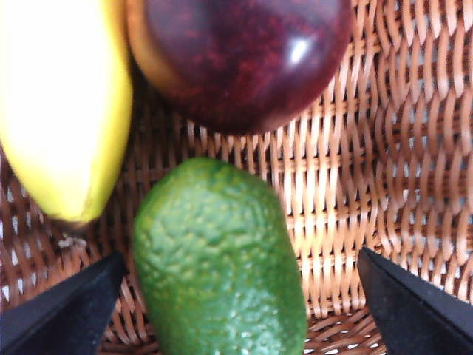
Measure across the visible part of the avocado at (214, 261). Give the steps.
Actual size ≈ 4.6 cm
Edges: (139, 276), (291, 247)
Size in pixels = √((291 - 139)² + (276 - 247)²) = 155 px
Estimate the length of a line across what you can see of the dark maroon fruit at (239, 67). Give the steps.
Actual size ≈ 5.8 cm
Edges: (140, 67), (337, 67)
Size in pixels = 337 - 140 = 197 px
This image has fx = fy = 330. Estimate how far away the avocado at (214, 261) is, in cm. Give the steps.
Depth = focal length × actual size / size in pixels = 330 × 4.6 / 155 = 9.8 cm
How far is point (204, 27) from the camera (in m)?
0.084
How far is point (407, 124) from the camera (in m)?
0.136
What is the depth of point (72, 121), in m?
0.100
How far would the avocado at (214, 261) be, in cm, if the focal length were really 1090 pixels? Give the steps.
Depth = focal length × actual size / size in pixels = 1090 × 4.6 / 155 = 32.3 cm
